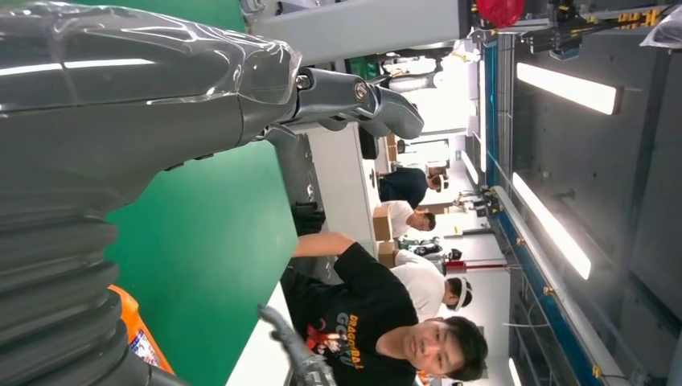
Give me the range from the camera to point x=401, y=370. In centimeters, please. Close to 109.1 centimeters.
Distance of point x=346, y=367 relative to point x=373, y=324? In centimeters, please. Somewhere around 16.7 centimeters.
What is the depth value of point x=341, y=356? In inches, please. 44.4 inches or so.
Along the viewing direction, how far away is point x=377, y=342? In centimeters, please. That's 111.3 centimeters.
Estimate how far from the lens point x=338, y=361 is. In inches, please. Depth: 44.5 inches.
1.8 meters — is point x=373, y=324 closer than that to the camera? Yes.
